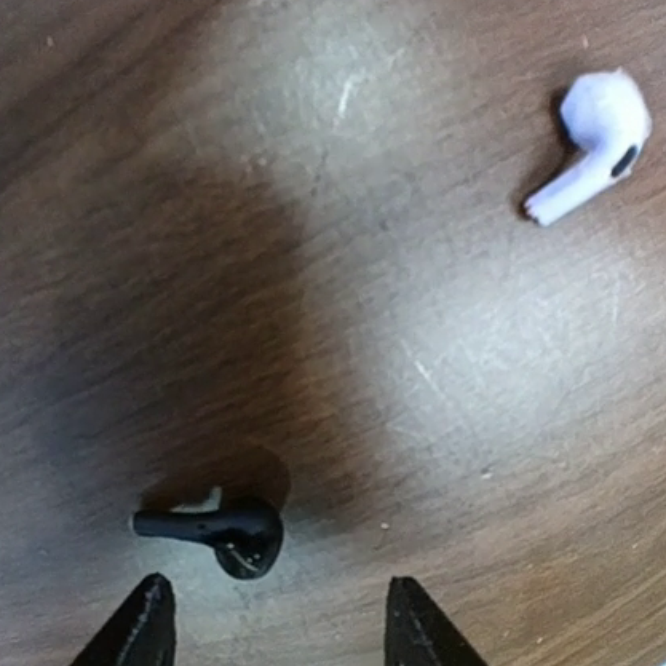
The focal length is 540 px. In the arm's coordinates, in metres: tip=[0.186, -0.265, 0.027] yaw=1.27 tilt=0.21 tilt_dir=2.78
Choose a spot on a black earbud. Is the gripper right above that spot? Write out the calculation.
Black earbud: at (245, 532)
Spot straight below the gripper: (278, 558)
Gap right in the picture ≈ -0.006 m
Gap up in the picture ≈ 0.007 m
Picture right, in the arm's axes = (cos(yaw), sin(yaw)) = (cos(1.27), sin(1.27)) = (0.296, 0.955)
Picture up, in the arm's axes = (-sin(yaw), cos(yaw)) = (-0.955, 0.296)
Move = gap right · picture right + gap up · picture up = -0.006 · (0.296, 0.955) + 0.007 · (-0.955, 0.296) = (-0.008, -0.004) m
New position = tip + move = (0.186, -0.265) + (-0.008, -0.004) = (0.178, -0.269) m
Distance to move = √((-0.008)² + (-0.004)²) = 0.009 m
Lined up (within 0.02 m)? 0.009 < 0.02, so yes
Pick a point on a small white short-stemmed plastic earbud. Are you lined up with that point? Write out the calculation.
Small white short-stemmed plastic earbud: at (606, 117)
Spot straight below the gripper: (278, 558)
Gap right in the picture ≈ 0.059 m
Gap up in the picture ≈ 0.090 m
Picture right, in the arm's axes = (cos(yaw), sin(yaw)) = (cos(1.27), sin(1.27)) = (0.296, 0.955)
Picture up, in the arm's axes = (-sin(yaw), cos(yaw)) = (-0.955, 0.296)
Move = gap right · picture right + gap up · picture up = 0.059 · (0.296, 0.955) + 0.090 · (-0.955, 0.296) = (-0.068, 0.083) m
New position = tip + move = (0.186, -0.265) + (-0.068, 0.083) = (0.118, -0.182) m
Distance to move = √((-0.068)² + 0.083²) = 0.107 m
Lined up (within 0.02 m)? 0.107 ≥ 0.02, so no
